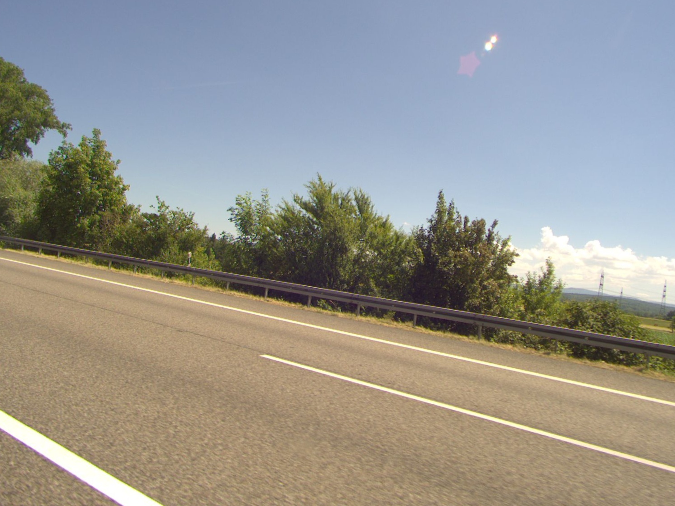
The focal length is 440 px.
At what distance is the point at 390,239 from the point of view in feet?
58.6

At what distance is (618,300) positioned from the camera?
13.7m

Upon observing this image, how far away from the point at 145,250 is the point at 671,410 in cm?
2466

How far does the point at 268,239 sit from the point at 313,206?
3.00m

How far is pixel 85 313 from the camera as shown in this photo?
28.6ft

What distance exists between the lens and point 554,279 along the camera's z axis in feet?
54.2

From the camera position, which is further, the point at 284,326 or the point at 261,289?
the point at 261,289

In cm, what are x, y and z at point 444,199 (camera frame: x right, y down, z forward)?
(397, -189, 1647)

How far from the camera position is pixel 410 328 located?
42.9 ft

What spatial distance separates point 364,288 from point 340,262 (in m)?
1.61

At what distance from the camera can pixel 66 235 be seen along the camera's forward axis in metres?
28.8

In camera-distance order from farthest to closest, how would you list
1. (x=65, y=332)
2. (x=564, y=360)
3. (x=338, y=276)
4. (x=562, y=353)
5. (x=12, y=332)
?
(x=338, y=276), (x=562, y=353), (x=564, y=360), (x=65, y=332), (x=12, y=332)

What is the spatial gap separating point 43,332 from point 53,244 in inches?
1002

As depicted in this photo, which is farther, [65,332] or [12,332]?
[65,332]

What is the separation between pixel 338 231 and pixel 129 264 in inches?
397

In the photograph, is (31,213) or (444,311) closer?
(444,311)

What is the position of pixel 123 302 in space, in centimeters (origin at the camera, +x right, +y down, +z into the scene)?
(-529, 119, 1102)

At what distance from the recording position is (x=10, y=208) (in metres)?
32.7

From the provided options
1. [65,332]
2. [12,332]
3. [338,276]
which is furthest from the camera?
[338,276]

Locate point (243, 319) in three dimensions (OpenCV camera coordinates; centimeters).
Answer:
(-227, 156, 1075)

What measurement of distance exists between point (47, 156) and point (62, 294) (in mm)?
22317

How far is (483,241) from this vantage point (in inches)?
612

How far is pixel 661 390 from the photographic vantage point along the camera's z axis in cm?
844
